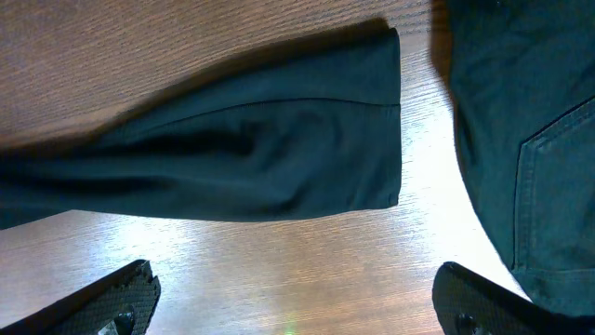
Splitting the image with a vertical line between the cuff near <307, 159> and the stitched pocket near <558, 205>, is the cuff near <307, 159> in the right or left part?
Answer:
Left
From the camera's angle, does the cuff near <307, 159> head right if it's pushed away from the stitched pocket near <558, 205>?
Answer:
No
